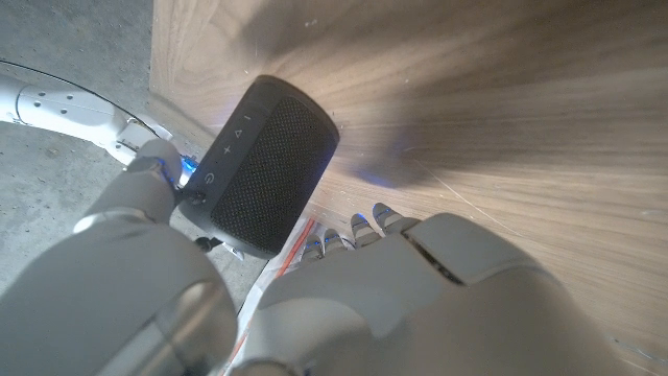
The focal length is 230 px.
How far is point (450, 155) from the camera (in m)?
0.131
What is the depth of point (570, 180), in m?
0.101
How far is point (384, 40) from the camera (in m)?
0.091
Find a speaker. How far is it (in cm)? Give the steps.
Location: (265, 166)
Edges: (218, 239), (311, 98)
Size in pixels = √((311 − 218)² + (239 − 98)²) = 169 px
True size ≈ 10.1 cm
Distance = focal length × true size ÷ size in pixels = 230 × 10.1 ÷ 169 = 13.7 cm
